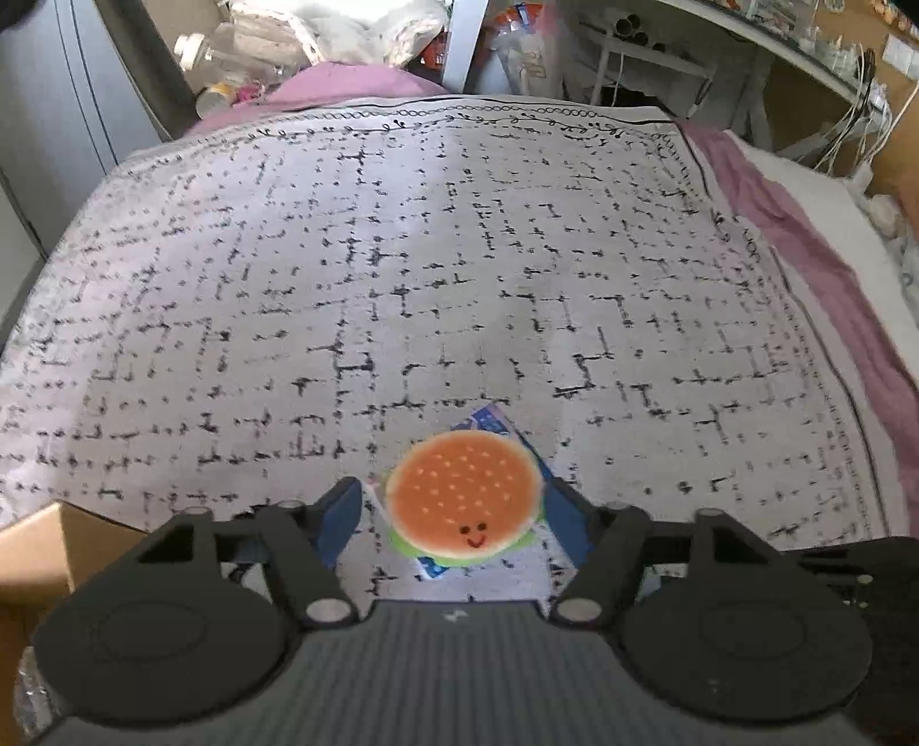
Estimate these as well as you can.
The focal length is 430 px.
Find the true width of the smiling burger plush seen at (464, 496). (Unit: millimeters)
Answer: 58 millimeters
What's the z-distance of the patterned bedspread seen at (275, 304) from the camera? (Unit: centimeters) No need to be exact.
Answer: 27 centimeters from the camera.
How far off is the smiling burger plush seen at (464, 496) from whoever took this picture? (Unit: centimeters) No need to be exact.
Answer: I'd say 15 centimeters.
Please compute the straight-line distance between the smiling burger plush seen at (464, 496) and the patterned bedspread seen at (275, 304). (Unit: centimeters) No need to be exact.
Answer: Best guess: 19 centimeters.
